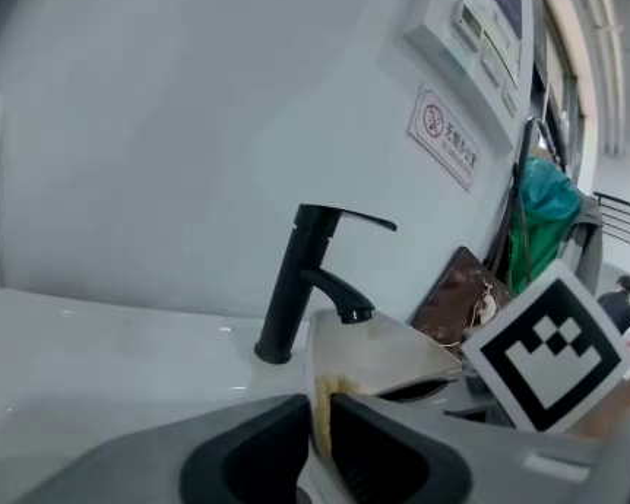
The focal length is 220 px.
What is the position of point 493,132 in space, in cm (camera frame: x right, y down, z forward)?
(43.9, -32.2, 44.6)

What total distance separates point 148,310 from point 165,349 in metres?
0.07

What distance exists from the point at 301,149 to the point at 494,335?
0.966 ft

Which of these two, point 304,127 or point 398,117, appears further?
point 398,117

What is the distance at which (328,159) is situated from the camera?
1.028ft

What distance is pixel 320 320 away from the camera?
200mm

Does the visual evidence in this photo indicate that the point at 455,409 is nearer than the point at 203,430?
No

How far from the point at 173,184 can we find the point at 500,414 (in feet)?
1.11

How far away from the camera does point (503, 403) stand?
0.06m

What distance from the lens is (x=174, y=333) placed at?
213 millimetres

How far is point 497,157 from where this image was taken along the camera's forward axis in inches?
19.09

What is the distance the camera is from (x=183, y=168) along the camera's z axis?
235 millimetres

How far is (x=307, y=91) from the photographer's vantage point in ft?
0.90

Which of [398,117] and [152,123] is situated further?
[398,117]

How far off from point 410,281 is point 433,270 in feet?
0.27

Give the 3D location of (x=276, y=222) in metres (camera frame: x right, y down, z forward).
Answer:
(-0.052, -0.041, 0.304)

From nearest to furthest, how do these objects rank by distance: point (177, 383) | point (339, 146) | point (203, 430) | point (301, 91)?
point (203, 430) < point (177, 383) < point (301, 91) < point (339, 146)

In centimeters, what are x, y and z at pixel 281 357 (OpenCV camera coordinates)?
(-3.9, 11.9, 23.2)

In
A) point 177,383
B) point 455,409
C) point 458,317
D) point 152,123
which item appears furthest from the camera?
point 458,317

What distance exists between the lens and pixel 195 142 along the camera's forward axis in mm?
234

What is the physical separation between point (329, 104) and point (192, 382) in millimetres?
376

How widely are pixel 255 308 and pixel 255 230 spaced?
117 mm

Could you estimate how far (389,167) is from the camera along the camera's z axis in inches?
14.29
